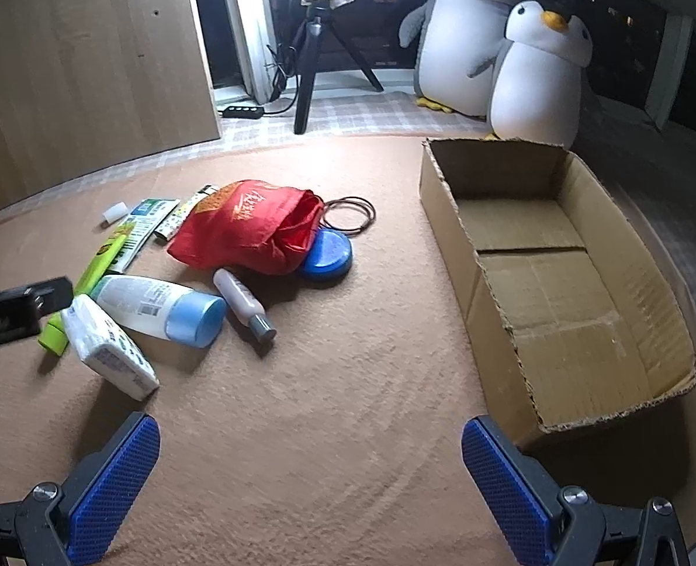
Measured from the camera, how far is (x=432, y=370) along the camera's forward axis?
23.9 cm

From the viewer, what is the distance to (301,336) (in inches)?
10.17

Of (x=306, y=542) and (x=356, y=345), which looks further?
(x=356, y=345)

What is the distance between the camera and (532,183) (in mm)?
341

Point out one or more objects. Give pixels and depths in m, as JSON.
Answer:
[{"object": "blue lid", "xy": [328, 258], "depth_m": 0.284}, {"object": "white tissue pack", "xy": [112, 354], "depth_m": 0.182}, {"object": "green tube", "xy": [92, 281], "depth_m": 0.272}, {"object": "open cardboard box", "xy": [559, 281], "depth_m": 0.279}, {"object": "tripod", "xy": [314, 53], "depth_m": 0.403}, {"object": "small pink bottle", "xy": [243, 304], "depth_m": 0.254}]

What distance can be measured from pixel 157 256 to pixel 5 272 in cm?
27.3

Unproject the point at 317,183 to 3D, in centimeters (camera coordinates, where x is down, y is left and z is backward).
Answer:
(-10.5, 3.1, -37.0)

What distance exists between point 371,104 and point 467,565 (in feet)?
1.83

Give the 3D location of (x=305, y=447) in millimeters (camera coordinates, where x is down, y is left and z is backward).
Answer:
(102, 25, -208)

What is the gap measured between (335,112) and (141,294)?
37.8 centimetres

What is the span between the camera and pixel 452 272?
277 millimetres

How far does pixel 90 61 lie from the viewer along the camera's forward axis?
1.094ft

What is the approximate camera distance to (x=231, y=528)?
0.569 ft

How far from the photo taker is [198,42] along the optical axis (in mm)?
361

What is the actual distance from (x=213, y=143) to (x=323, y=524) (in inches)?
18.43

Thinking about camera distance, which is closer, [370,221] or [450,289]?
[450,289]

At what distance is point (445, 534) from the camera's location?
0.17 m

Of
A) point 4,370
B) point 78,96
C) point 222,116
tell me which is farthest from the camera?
point 222,116
